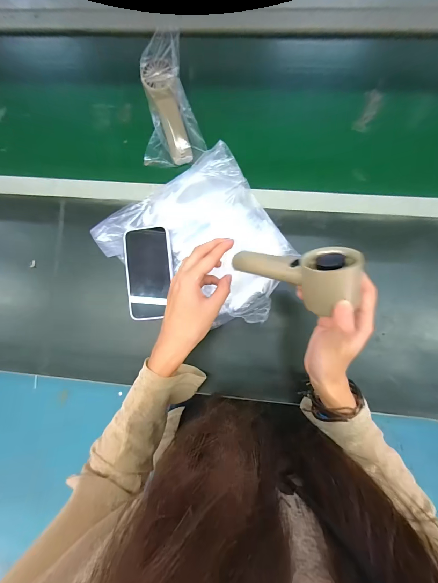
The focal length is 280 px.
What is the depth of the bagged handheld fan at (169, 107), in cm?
45.4
